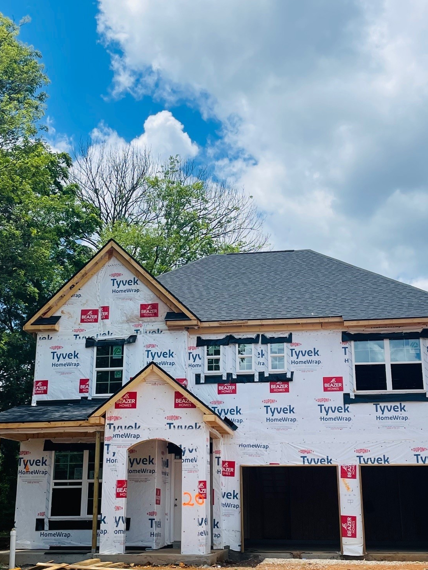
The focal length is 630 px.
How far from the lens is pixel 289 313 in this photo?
62.1 feet

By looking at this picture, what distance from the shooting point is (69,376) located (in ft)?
63.6

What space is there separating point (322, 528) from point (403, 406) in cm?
642

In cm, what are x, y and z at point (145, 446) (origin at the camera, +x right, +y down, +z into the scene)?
(-195, 459, 1776)

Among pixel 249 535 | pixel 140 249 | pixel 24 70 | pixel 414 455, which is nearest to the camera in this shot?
pixel 414 455

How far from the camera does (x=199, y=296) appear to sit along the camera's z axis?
68.7 feet

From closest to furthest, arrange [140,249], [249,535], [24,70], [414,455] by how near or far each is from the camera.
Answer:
[414,455]
[249,535]
[24,70]
[140,249]

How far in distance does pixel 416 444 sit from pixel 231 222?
2277 cm

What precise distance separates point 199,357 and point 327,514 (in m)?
7.68

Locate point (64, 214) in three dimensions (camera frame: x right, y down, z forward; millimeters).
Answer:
(-7610, -3569, 32368)

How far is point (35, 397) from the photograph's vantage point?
1945 cm

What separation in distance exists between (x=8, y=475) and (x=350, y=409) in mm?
15821

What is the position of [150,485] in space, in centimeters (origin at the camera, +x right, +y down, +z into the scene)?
(-177, 556, 1731)

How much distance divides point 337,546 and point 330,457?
3.45 m

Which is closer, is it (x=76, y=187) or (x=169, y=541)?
(x=169, y=541)

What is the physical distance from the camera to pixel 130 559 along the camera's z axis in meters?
15.2

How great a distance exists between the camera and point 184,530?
1552 centimetres

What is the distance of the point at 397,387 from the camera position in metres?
20.0

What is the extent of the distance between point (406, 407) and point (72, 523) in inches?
397

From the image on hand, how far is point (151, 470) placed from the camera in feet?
57.1

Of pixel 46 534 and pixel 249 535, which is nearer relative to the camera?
pixel 46 534

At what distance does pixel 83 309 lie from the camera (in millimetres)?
19874
